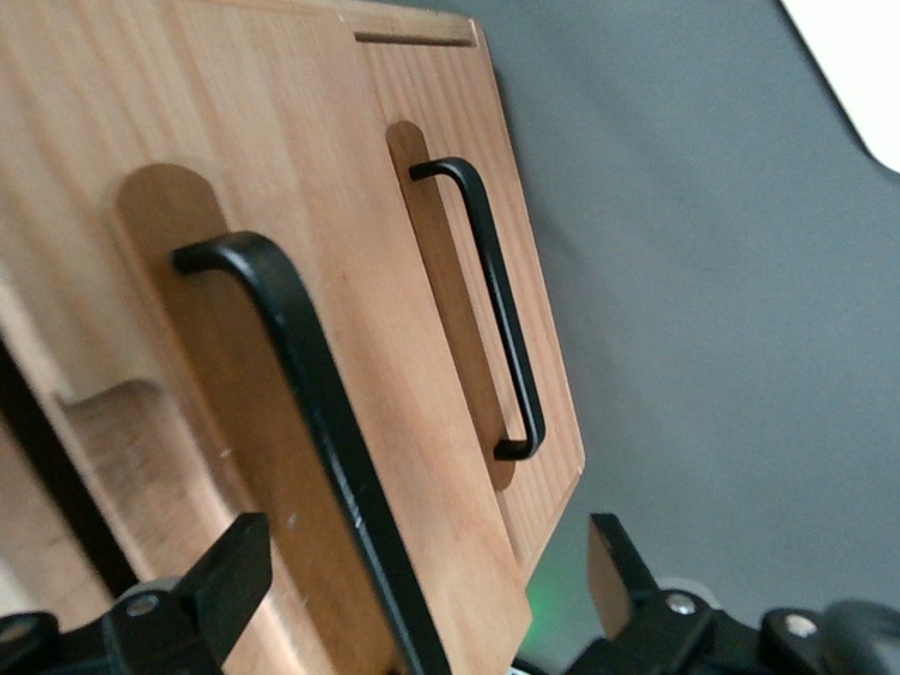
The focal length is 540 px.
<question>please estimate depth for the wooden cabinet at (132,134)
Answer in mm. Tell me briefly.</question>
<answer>It's 139 millimetres away.</answer>
